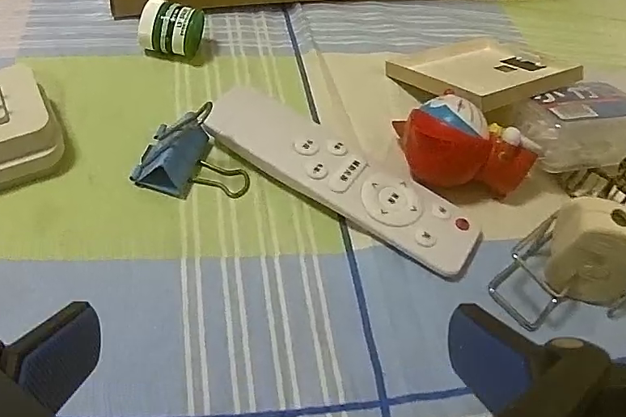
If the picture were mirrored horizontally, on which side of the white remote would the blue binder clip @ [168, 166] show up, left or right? right
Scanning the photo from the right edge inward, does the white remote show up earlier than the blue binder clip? yes
